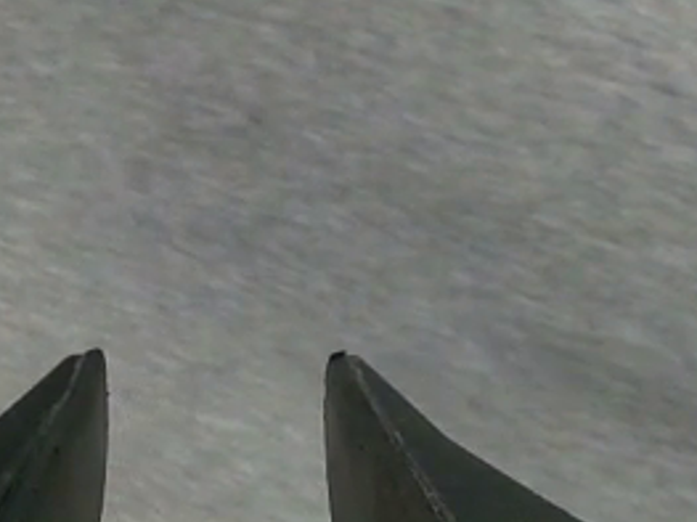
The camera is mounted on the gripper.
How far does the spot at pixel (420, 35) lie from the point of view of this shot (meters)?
0.211 meters

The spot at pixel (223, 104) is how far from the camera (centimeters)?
22.1 centimeters

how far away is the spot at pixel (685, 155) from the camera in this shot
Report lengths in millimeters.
210 millimeters

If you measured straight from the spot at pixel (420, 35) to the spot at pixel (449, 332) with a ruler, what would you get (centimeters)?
6.2 centimeters

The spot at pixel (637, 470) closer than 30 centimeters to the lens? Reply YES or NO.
YES

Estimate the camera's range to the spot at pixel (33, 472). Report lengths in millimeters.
95 millimeters

